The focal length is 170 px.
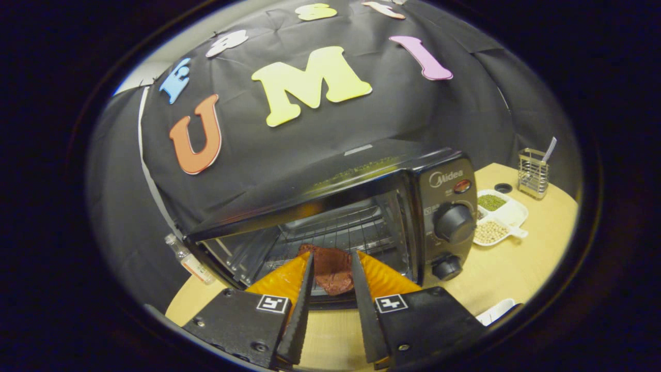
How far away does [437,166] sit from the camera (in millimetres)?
93

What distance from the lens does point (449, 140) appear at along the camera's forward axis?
0.45 meters

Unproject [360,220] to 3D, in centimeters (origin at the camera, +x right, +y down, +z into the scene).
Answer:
(5.0, 7.3, 32.2)

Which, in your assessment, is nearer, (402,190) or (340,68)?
(402,190)

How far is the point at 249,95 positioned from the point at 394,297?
62.9 cm

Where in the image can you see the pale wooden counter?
(516, 268)

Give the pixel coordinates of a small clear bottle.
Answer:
(188,260)

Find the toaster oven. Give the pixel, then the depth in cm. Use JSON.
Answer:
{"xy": [361, 206], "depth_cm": 34.7}

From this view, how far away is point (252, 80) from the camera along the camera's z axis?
396 mm

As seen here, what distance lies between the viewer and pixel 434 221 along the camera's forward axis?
0.11m

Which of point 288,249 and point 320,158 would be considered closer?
point 288,249

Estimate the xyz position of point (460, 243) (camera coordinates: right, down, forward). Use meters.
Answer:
(0.116, 0.058, 0.112)

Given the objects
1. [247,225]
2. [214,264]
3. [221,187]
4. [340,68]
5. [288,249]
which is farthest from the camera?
[221,187]

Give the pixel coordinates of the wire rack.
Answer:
(335, 230)

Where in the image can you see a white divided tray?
[514,212]

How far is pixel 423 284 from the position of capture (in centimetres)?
14.0

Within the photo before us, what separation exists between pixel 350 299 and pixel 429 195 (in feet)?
0.55

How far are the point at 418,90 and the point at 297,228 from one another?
59.5 cm

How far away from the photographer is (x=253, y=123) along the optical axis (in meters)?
0.43

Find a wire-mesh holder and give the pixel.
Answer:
[533,173]

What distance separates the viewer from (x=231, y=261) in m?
0.18

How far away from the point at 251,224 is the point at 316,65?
56.4 cm

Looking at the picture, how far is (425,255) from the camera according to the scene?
12.1cm
